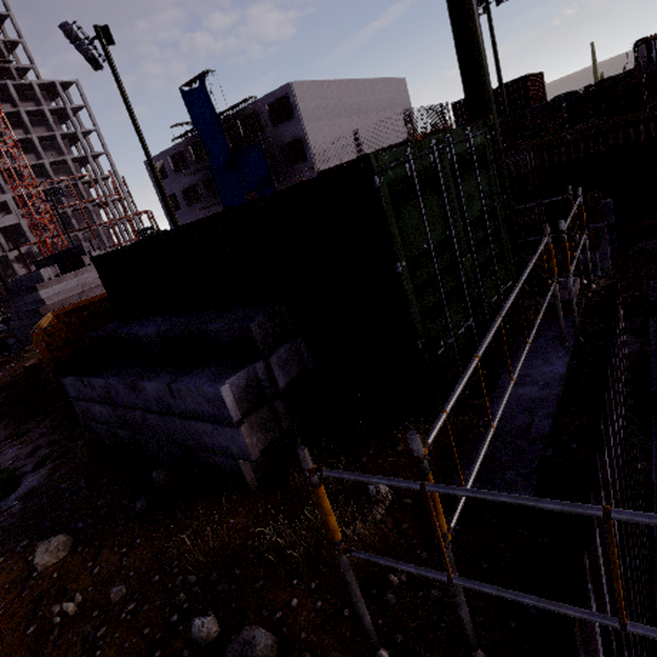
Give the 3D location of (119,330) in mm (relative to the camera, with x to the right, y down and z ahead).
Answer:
(-3039, 34, 6415)

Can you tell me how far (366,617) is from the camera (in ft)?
8.12

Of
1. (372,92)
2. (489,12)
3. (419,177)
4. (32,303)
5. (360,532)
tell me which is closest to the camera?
(360,532)

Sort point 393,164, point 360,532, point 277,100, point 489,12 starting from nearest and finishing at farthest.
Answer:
point 360,532 < point 393,164 < point 489,12 < point 277,100

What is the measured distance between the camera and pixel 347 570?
2371mm

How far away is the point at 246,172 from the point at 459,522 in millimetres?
48281

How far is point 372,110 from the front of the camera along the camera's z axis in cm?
5573

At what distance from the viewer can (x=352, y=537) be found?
10.5 feet

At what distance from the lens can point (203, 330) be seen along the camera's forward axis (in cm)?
493

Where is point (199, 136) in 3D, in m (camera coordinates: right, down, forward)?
(-13.79, -20.30, 48.09)

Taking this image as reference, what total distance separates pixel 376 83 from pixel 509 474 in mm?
62005

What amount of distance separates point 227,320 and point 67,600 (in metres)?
2.90

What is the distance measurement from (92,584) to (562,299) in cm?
633

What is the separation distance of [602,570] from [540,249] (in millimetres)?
2774

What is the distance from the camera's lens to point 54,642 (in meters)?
3.30

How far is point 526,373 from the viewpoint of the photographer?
502 cm

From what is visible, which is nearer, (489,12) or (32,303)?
(32,303)

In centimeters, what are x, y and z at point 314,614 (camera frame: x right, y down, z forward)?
(-9, 188, 295)

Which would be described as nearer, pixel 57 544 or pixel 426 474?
pixel 426 474

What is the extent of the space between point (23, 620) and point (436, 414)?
4010 mm

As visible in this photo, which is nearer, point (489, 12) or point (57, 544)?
point (57, 544)

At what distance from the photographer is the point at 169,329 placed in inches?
212

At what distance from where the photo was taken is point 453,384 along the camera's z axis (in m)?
4.71
